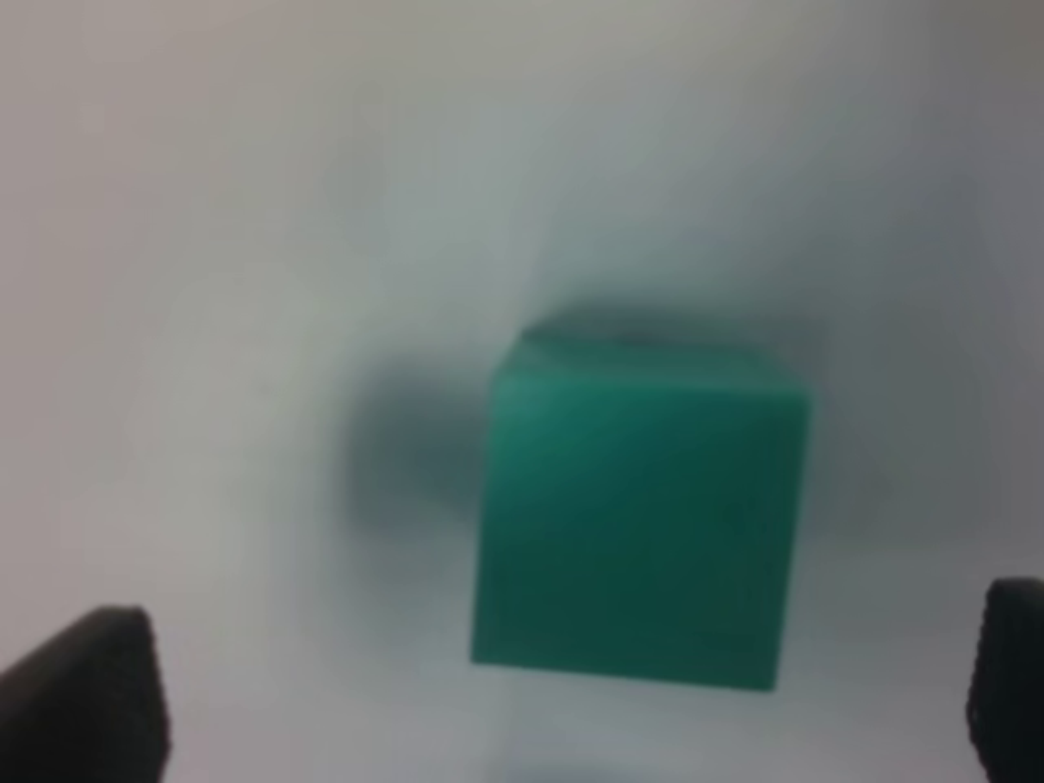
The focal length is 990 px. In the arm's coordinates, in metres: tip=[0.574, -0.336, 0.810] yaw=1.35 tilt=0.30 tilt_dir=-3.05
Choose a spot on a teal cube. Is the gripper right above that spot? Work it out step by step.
Teal cube: pixel (637, 514)
Where the gripper would land: (547, 626)
Offset right in the image ≈ 0.011 m
Offset up in the image ≈ 0.015 m
Image right, in the arm's axes = (cos(yaw), sin(yaw)) = (cos(1.35), sin(1.35)) = (0.219, 0.976)
Image up, in the arm's axes = (-sin(yaw), cos(yaw)) = (-0.976, 0.219)
Move = offset right × image right + offset up × image up = 0.011 × (0.219, 0.976) + 0.015 × (-0.976, 0.219) = (-0.012, 0.014) m
New position = tip + move = (0.574, -0.336) + (-0.012, 0.014) = (0.562, -0.322) m
Length of the move = √((-0.012)² + 0.014²) = 0.018 m
Lined up (within 0.02 m)? 0.018 < 0.02, so yes
